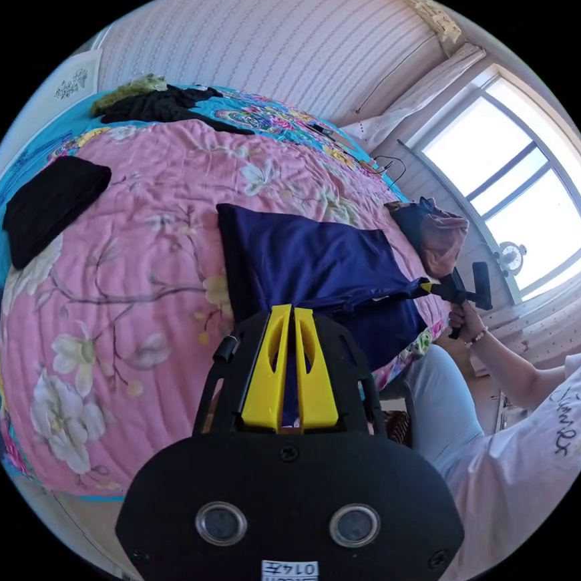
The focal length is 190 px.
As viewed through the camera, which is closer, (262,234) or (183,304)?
(183,304)

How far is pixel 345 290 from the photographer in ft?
1.193

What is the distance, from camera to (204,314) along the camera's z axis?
0.763 feet

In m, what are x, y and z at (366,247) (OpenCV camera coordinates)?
(0.216, -0.125, 0.502)

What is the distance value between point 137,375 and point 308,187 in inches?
23.76

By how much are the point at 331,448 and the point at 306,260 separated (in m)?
0.331

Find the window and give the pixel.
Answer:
(521, 199)

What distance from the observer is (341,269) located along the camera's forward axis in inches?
15.51

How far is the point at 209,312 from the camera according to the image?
9.32 inches

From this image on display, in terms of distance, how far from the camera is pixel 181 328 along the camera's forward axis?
8.28 inches

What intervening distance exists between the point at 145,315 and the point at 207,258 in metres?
0.122

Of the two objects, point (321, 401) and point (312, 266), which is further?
point (312, 266)

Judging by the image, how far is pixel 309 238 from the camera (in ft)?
1.296

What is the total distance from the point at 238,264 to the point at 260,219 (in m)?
0.127

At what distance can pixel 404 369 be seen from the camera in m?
0.540

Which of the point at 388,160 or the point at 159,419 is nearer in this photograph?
the point at 159,419

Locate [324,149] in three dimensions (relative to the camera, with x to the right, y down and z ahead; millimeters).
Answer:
(182, -784, 874)

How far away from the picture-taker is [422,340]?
1.616ft
